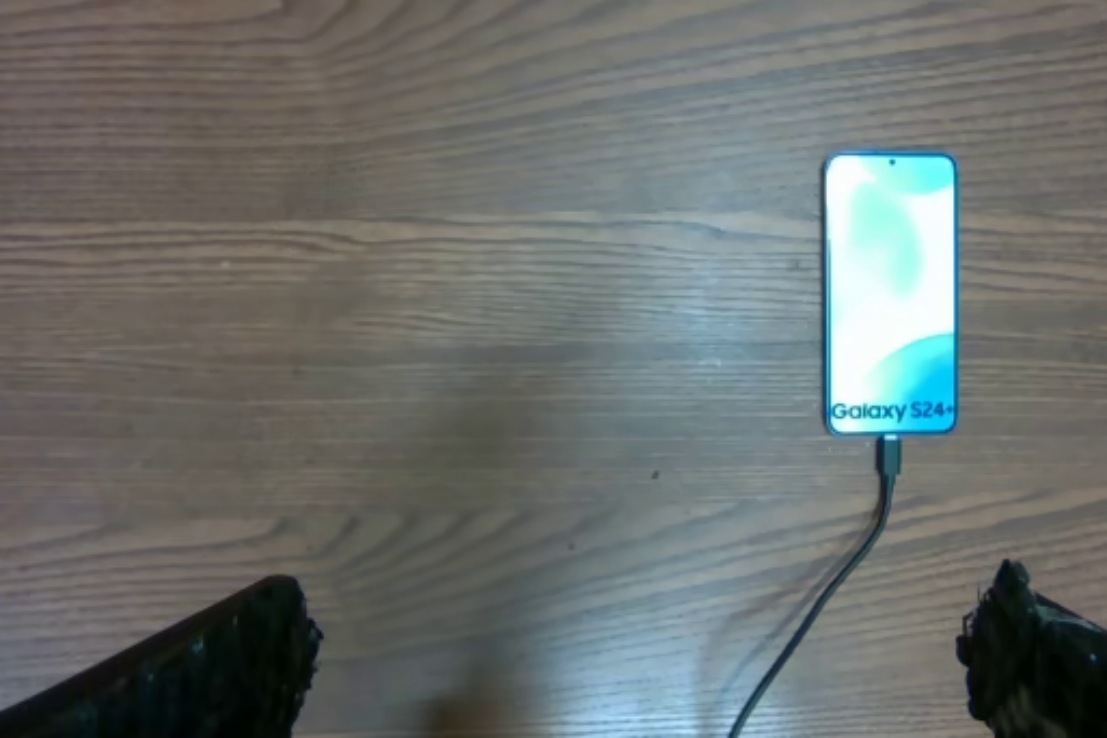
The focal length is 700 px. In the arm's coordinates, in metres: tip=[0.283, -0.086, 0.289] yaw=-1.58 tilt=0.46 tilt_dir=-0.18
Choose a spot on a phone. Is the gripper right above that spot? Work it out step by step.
Phone: at (890, 186)
Where the gripper would land: (606, 426)
Gap right in the picture ≈ 0.157 m
Gap up in the picture ≈ 0.136 m
Picture right, in the arm's axes = (cos(yaw), sin(yaw)) = (cos(-1.58), sin(-1.58)) = (-0.009, -1.000)
Picture up, in the arm's axes = (-sin(yaw), cos(yaw)) = (1.000, -0.009)
Move = gap right * picture right + gap up * picture up = 0.157 * (-0.009, -1.000) + 0.136 * (1.000, -0.009) = (0.135, -0.158) m
Goal = tip + move = (0.283, -0.086) + (0.135, -0.158) = (0.418, -0.244) m
Distance to move = sqrt(0.135^2 + (-0.158)^2) = 0.208 m
Lined up (within 0.02 m)? 0.208 >= 0.02, so no
